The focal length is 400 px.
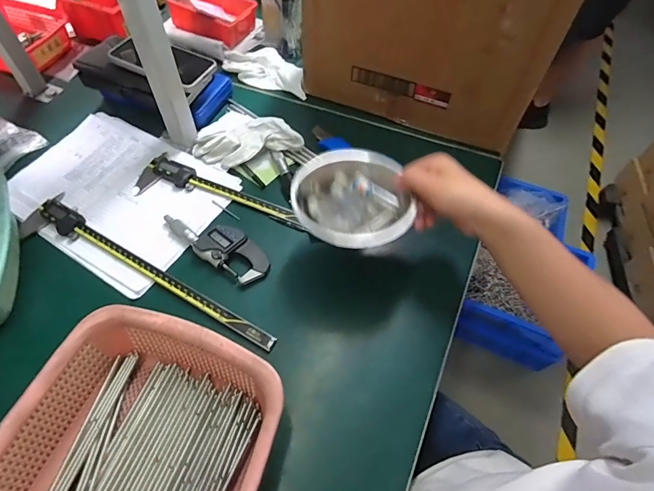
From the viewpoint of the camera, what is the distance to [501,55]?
50.0 centimetres

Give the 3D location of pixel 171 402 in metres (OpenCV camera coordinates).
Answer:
(-0.157, 0.158, 0.389)

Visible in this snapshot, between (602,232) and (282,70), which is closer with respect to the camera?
(282,70)

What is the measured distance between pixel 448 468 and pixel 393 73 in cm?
49.3

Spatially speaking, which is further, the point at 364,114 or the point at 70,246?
the point at 364,114

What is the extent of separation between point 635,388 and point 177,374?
14.95 inches

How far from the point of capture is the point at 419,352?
45.4 centimetres

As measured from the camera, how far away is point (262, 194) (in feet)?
1.80

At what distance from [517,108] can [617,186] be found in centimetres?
100.5

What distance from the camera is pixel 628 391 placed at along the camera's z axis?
26.9 cm

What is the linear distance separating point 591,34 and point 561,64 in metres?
0.11

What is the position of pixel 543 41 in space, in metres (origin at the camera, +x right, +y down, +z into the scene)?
(0.241, -0.229, 0.471)

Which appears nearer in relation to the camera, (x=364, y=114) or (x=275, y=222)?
(x=275, y=222)

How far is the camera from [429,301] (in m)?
0.46

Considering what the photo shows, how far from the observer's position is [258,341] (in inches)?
17.07

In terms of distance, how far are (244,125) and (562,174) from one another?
4.404ft

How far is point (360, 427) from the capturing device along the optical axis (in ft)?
1.45

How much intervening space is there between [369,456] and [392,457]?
0.02 m

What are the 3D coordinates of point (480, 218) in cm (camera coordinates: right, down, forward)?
(14.4, -2.6, 39.1)

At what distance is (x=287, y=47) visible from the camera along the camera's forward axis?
715mm

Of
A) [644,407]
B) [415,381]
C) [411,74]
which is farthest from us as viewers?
[411,74]

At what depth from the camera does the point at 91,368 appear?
38.4cm

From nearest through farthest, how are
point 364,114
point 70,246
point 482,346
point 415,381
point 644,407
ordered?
point 644,407 < point 415,381 < point 70,246 < point 364,114 < point 482,346
